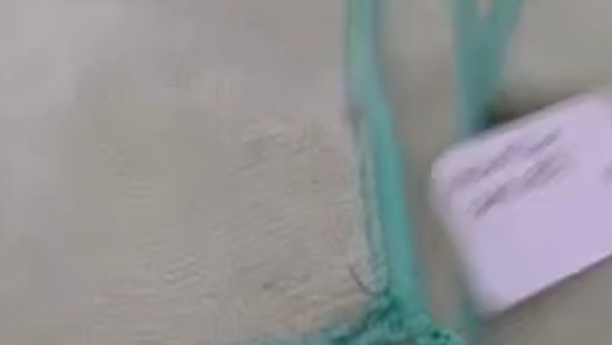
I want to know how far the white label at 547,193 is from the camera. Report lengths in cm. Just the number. 16.7
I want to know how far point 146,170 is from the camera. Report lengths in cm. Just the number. 16.9
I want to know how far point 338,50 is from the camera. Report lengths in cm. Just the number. 18.4
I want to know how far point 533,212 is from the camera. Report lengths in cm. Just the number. 16.6
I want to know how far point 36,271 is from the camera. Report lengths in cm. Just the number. 16.0
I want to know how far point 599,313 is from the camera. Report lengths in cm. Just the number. 15.6
